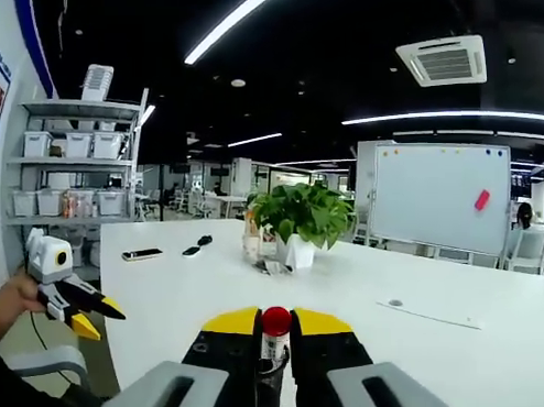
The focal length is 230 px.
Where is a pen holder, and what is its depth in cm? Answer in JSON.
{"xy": [270, 370], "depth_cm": 18.2}
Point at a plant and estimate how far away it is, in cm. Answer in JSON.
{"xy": [312, 211], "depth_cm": 71.7}
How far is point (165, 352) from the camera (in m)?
0.302
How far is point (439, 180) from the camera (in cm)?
104.2
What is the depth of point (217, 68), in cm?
284.5
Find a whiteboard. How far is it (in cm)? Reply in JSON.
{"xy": [430, 184], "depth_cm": 109.2}
